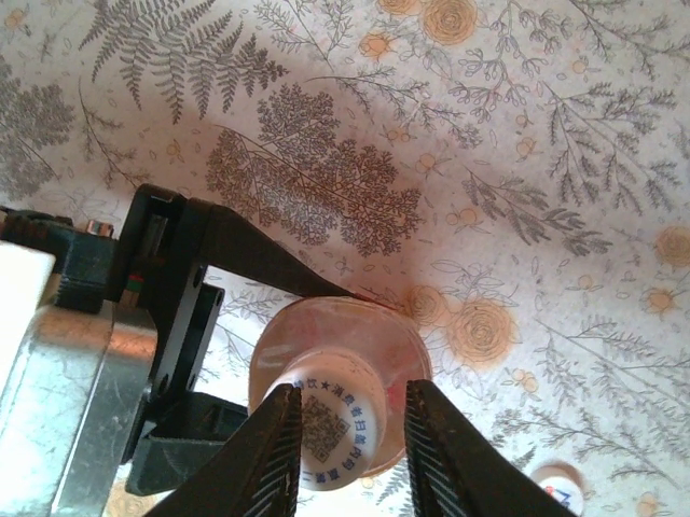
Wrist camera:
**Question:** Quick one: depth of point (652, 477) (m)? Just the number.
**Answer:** 0.267

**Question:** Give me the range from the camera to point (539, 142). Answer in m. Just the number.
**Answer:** 0.286

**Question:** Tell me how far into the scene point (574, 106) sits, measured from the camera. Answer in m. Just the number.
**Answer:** 0.286

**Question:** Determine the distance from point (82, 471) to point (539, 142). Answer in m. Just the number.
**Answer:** 0.301

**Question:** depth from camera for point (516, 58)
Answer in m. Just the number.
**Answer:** 0.290

